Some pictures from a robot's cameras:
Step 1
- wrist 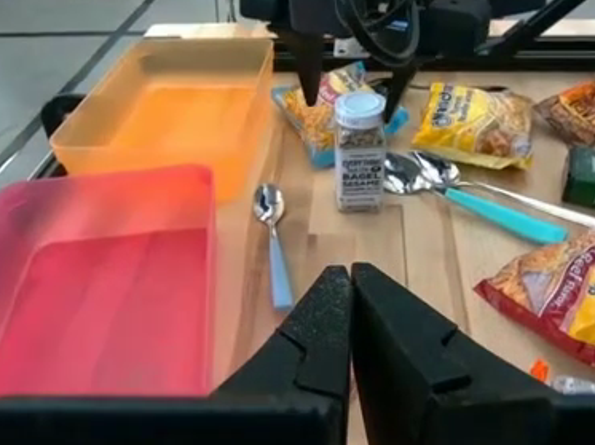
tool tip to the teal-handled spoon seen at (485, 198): 42.4 cm
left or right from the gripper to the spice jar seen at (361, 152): right
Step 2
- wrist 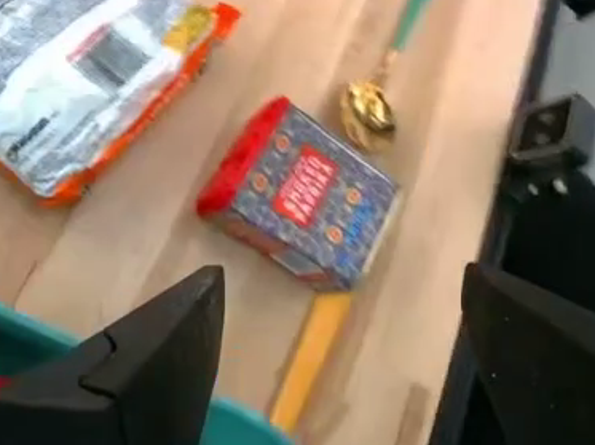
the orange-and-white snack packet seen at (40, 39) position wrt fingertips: 11.7 cm to the left / 4.3 cm up / 12.3 cm forward
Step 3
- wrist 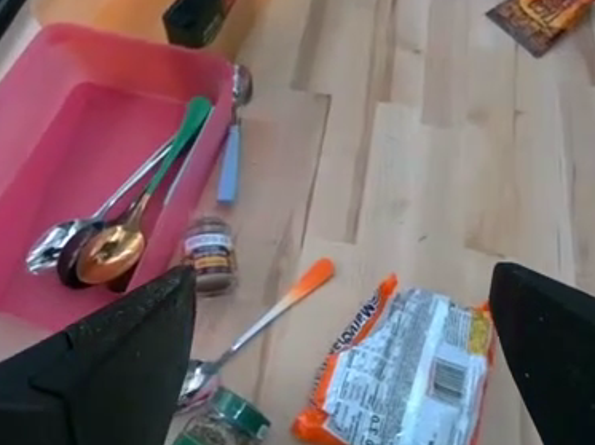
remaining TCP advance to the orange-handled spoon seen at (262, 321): 24.1 cm
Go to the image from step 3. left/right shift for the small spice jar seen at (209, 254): 7.7 cm to the left
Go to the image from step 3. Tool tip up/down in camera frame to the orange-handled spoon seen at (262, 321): down
